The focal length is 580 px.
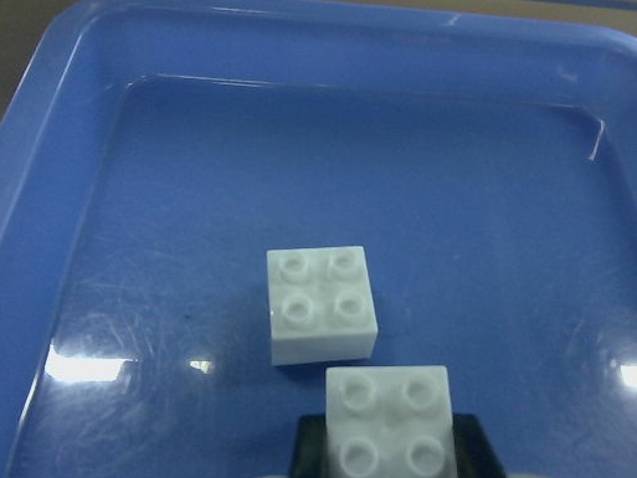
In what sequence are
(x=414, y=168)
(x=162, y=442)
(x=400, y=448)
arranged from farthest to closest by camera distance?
(x=414, y=168) → (x=162, y=442) → (x=400, y=448)

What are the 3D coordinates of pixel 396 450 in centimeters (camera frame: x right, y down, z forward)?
(1.9, 5.1, 13.8)

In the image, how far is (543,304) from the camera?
20.5 centimetres

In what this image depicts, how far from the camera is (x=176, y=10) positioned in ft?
0.801

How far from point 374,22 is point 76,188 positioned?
13.9 cm

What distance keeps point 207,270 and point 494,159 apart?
0.425ft

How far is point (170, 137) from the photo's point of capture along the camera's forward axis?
24.3 cm

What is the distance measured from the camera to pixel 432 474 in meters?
0.133

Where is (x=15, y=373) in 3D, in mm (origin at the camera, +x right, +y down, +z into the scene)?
(-91, 40, 178)

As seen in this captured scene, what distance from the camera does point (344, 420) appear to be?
0.468ft

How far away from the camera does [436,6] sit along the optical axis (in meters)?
0.312

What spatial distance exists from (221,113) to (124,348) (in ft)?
0.367

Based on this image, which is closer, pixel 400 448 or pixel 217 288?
pixel 400 448

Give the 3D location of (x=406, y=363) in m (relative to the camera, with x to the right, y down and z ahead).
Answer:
(0.029, 0.041, 0.189)

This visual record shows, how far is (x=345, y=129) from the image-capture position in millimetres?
251

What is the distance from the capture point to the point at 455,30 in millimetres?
248

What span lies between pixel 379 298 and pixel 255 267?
0.046 meters

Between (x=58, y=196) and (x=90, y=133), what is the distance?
0.116 feet

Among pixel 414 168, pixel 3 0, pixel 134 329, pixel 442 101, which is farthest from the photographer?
pixel 3 0

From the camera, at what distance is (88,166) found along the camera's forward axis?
0.751 ft

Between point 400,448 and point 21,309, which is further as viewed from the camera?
point 21,309

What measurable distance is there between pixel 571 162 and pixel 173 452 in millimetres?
196

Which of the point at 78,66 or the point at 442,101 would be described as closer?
the point at 78,66
